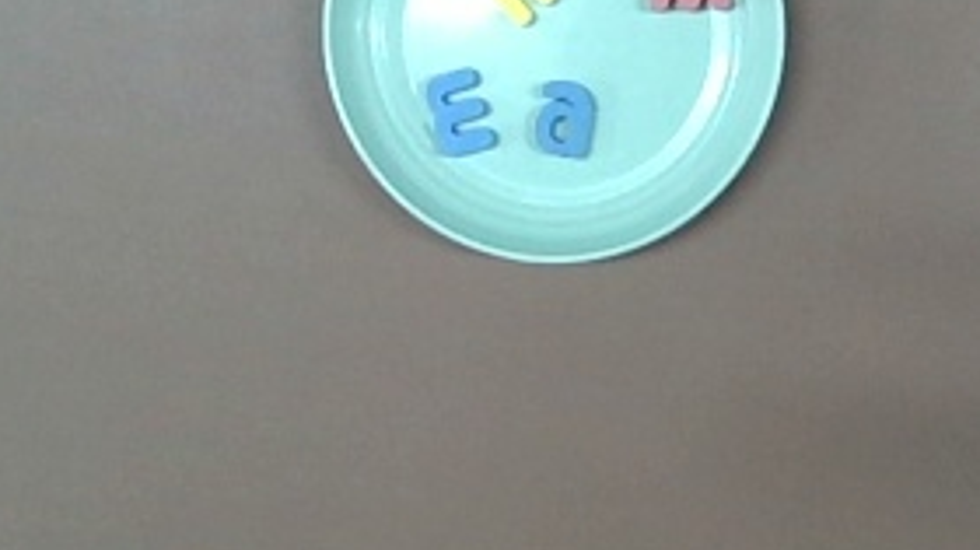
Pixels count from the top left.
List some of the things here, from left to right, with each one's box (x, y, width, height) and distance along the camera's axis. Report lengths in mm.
- blue letter: [427, 67, 70, 91], 608 mm
- blue letter: [536, 81, 62, 77], 608 mm

